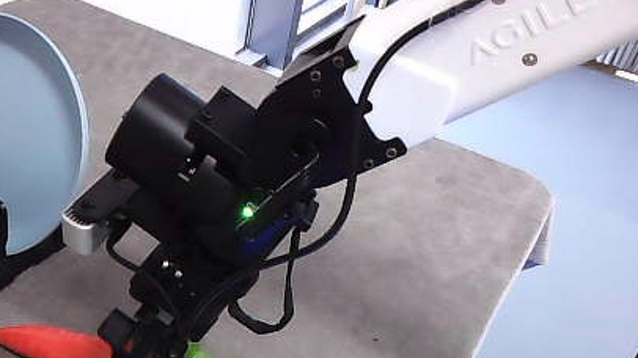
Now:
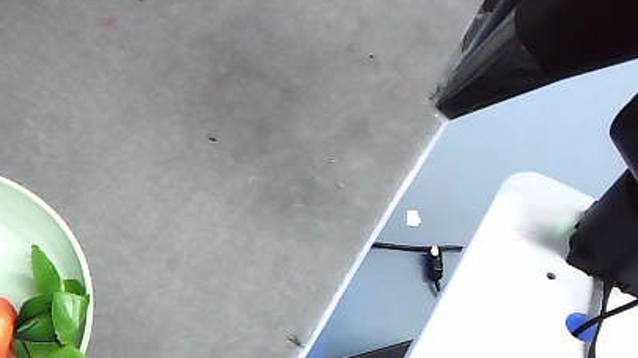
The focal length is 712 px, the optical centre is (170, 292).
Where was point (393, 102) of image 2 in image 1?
out of view
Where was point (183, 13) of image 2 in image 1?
hidden
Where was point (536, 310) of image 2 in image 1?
out of view
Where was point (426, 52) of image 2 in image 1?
[426, 337]
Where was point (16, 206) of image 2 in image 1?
out of view
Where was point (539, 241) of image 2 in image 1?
out of view
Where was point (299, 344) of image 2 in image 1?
out of view
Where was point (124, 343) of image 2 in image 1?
out of view
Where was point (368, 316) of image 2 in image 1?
out of view
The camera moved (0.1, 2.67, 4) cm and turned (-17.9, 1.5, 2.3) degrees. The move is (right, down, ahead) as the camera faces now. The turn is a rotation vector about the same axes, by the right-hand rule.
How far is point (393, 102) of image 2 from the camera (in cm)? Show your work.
Match in image 1: out of view, so can't triangulate
Estimated depth: about 52.8 cm
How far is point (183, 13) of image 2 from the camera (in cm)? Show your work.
Match in image 1: hidden, so can't triangulate
Estimated depth: about 55.7 cm
